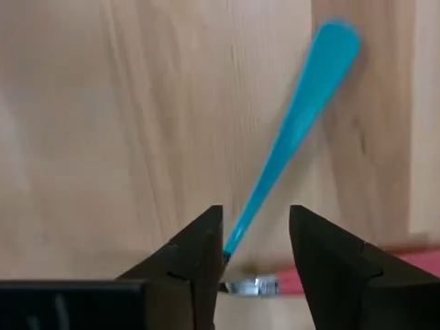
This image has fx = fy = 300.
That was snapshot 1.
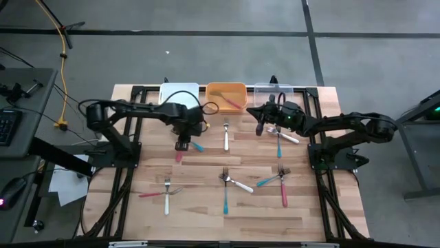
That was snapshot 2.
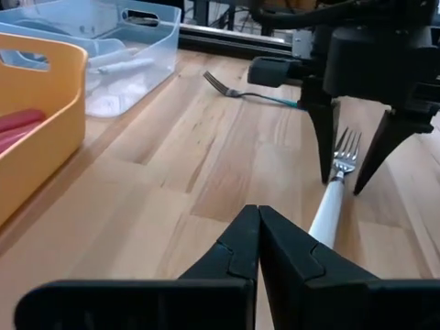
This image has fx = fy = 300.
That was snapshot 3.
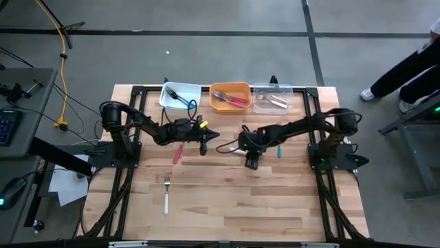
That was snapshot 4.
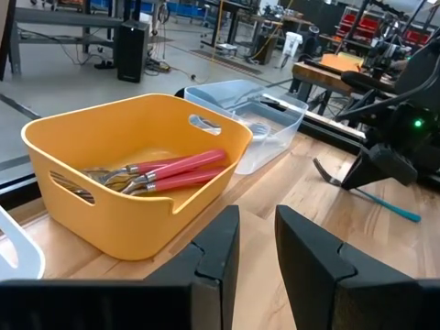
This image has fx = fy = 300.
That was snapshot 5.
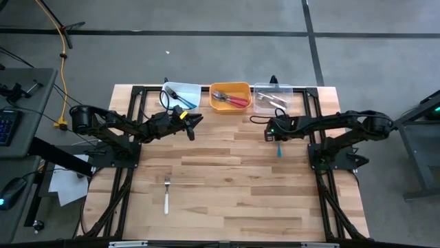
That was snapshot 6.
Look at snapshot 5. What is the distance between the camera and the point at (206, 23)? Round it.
568 cm
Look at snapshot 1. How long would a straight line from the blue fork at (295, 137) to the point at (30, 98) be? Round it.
12 cm
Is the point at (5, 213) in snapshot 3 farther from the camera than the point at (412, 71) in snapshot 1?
yep
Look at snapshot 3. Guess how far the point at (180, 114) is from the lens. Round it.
34 cm
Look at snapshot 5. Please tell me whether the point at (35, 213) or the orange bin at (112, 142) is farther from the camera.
the orange bin at (112, 142)
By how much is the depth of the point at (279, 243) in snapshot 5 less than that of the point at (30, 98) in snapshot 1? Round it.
4 cm
